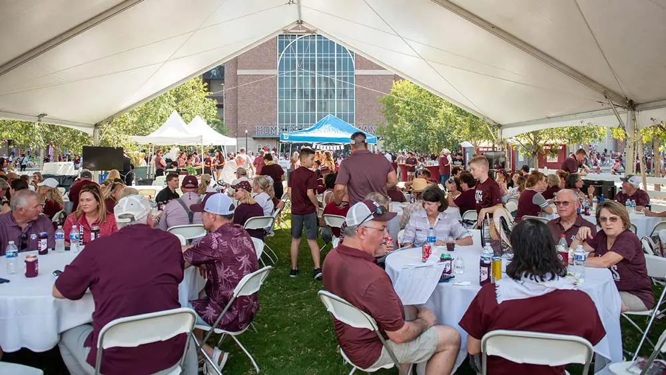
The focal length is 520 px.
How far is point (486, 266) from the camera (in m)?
3.348
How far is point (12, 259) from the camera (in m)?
3.674
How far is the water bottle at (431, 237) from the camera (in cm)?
452.7
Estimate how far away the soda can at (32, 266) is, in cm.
353.1
